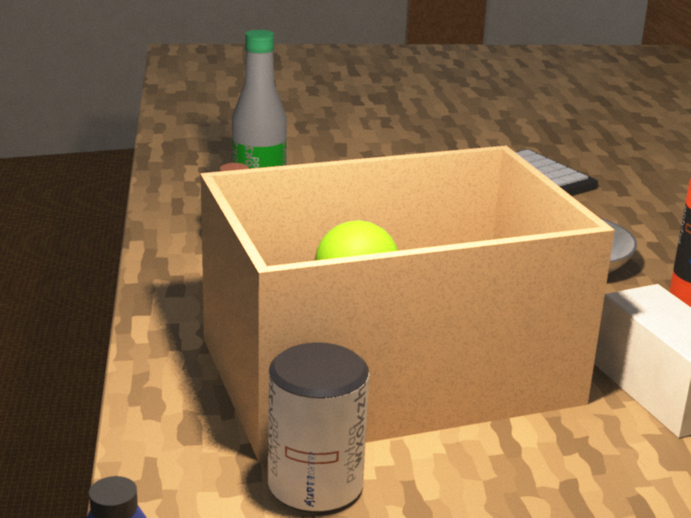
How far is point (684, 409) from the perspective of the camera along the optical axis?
0.95m

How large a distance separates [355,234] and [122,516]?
31.5 cm

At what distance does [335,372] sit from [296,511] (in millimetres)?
115

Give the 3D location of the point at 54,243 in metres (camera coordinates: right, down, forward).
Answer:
(-0.819, -0.044, 3.207)

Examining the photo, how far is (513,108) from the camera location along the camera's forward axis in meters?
1.74

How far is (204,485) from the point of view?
34.82 inches

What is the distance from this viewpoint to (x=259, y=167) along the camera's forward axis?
123.8 centimetres

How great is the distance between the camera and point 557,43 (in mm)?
4219

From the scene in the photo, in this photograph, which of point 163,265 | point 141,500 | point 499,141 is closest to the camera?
point 141,500

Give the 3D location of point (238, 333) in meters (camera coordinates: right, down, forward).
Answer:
(-0.087, 0.061, 0.932)

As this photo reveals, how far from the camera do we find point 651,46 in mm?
2085

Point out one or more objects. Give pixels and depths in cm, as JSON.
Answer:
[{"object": "can", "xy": [317, 426], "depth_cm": 82.1}]

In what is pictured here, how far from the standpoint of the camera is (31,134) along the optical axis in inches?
148.22

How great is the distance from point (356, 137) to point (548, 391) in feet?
2.27

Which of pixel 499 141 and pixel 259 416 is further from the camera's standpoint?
pixel 499 141

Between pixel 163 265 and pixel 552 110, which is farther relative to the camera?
pixel 552 110

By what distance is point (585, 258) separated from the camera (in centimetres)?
93.5

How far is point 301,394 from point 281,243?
0.27m
